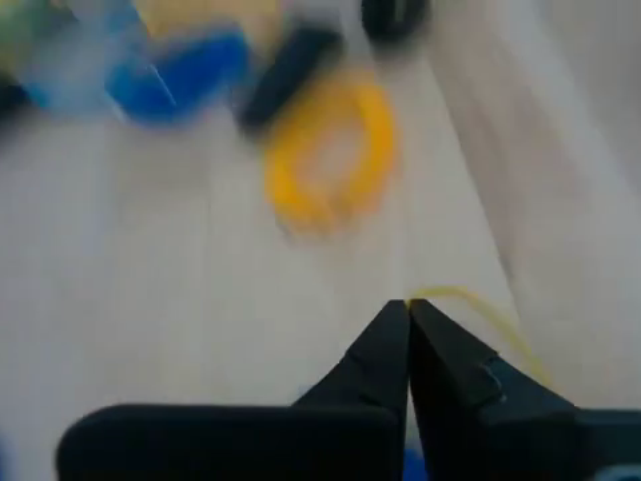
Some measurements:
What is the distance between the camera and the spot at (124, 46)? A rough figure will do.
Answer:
about 22cm
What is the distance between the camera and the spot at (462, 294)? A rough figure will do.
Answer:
about 13cm
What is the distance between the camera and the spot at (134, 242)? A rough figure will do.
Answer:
about 17cm
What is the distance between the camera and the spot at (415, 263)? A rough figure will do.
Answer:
about 14cm
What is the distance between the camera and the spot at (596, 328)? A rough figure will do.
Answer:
about 12cm
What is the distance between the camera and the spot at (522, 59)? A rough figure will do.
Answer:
about 16cm
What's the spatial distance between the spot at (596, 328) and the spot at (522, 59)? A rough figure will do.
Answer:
about 10cm
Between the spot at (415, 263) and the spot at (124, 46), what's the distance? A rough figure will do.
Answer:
about 18cm
